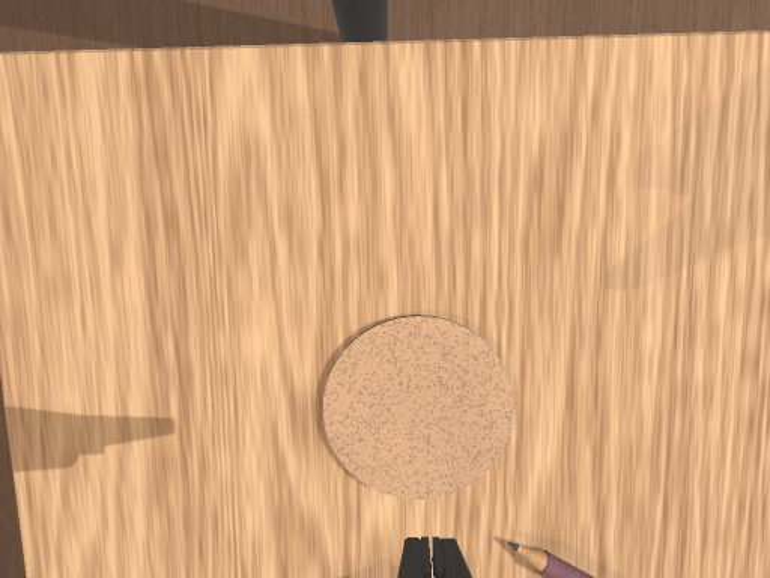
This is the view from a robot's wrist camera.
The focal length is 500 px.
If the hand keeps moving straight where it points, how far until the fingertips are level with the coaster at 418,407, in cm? Around 10.5cm forward.
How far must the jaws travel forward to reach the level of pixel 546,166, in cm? Approx. 11.1cm.
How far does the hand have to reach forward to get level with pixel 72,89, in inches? 4.2in or so.
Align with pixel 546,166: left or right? Right, judging by the image.
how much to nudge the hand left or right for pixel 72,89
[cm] Best guess: 16.3cm left.
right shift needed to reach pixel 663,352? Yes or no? yes
